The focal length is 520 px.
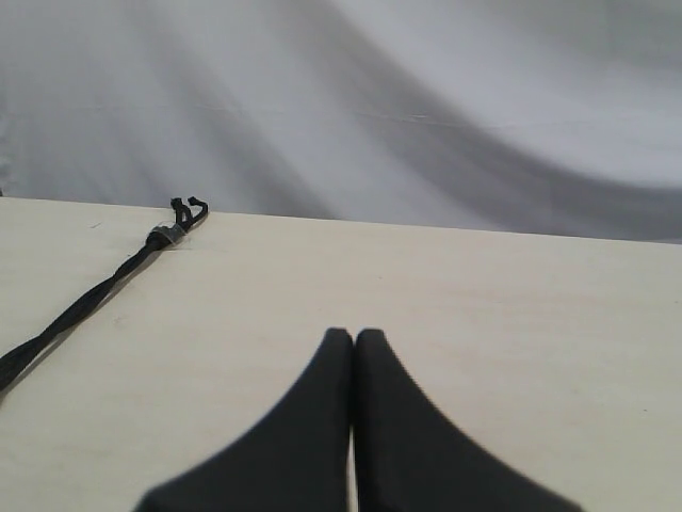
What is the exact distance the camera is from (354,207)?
3.310ft

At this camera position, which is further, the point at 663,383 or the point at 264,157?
the point at 264,157

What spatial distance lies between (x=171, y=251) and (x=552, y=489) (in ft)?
1.540

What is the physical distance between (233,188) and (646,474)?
82.5 cm

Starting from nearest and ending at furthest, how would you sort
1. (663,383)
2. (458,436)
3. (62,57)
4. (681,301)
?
(458,436) < (663,383) < (681,301) < (62,57)

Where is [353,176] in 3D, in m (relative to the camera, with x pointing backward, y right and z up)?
(-0.981, 0.025, 0.109)

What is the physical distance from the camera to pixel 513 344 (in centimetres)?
47.3

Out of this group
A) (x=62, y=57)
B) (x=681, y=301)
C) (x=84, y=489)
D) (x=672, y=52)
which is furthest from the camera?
(x=62, y=57)

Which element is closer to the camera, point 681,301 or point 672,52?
point 681,301

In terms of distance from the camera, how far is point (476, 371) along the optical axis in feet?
1.437

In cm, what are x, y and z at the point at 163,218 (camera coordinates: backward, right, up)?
(-71.9, -24.1, 2.2)

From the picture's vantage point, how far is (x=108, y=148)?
1.025 metres

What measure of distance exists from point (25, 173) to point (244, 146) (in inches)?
18.89

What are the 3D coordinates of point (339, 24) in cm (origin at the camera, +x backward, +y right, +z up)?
(-86.1, -0.1, 34.3)

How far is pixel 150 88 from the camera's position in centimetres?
95.7

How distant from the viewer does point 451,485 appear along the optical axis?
6.1 cm

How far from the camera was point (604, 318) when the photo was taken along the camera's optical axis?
512 millimetres

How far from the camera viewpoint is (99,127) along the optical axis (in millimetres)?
1009

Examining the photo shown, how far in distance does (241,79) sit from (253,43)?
0.215 ft

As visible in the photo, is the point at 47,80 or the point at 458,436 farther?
the point at 47,80

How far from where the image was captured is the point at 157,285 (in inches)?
21.99

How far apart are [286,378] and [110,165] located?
77.9 cm

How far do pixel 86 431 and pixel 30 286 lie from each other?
24.5 cm
